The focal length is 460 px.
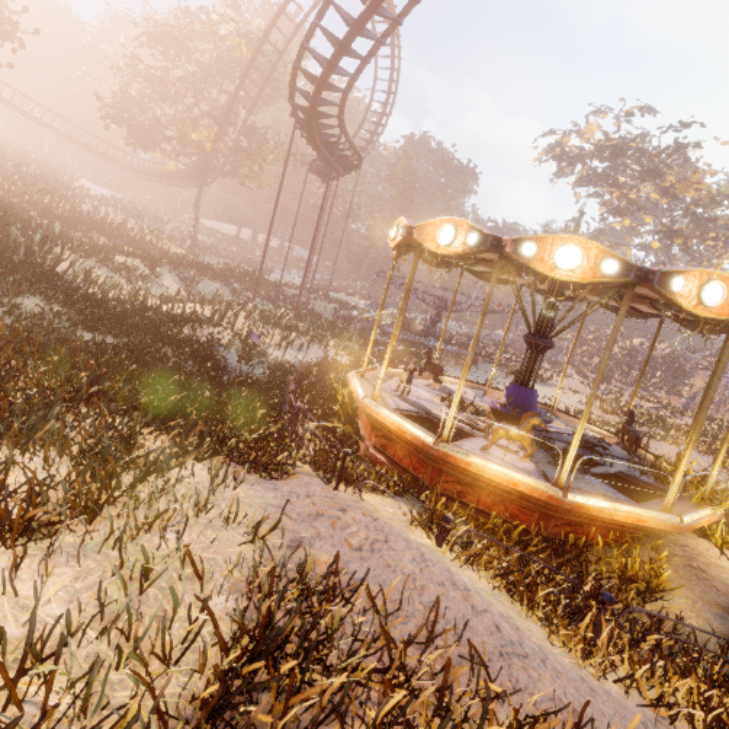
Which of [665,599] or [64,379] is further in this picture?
[665,599]

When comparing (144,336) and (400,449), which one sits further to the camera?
(144,336)

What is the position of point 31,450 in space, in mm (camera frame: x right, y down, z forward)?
(-3431, 878, 4646)

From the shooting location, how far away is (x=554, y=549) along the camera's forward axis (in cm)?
810

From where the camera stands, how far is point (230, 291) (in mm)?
28469

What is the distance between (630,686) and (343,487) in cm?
473

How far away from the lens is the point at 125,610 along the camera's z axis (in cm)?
323

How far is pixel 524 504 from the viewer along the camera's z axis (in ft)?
26.4

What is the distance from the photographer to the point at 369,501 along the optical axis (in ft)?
25.0

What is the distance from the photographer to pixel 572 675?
188 inches

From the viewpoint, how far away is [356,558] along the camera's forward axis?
5.22 metres

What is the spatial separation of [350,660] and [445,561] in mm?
3166

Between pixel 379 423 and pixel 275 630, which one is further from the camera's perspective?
pixel 379 423

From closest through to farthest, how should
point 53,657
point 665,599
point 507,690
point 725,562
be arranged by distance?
point 53,657 < point 507,690 < point 665,599 < point 725,562

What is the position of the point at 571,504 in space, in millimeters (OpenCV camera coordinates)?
(3111, 2096, 7411)

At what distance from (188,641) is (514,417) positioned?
29.1ft

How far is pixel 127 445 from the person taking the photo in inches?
209

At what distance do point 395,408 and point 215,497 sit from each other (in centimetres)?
535

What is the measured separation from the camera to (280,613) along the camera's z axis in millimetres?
3819

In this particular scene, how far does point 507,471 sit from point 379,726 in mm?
5270

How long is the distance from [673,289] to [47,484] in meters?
8.04

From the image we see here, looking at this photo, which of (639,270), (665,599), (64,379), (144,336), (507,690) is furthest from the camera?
(144,336)

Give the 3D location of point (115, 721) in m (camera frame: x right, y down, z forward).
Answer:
(-1.34, 1.90, 2.55)
